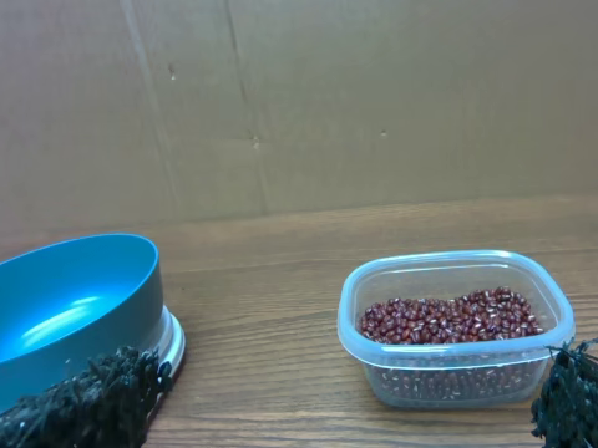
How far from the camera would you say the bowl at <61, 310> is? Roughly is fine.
around 37 cm
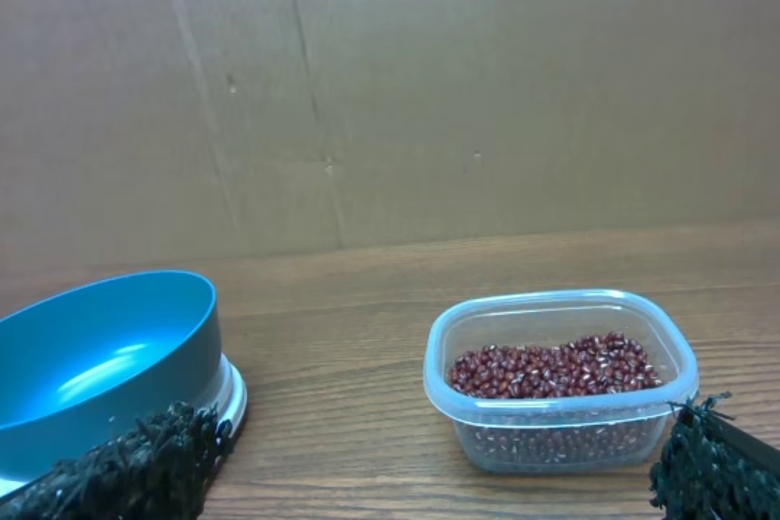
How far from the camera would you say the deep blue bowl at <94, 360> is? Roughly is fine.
around 37 cm
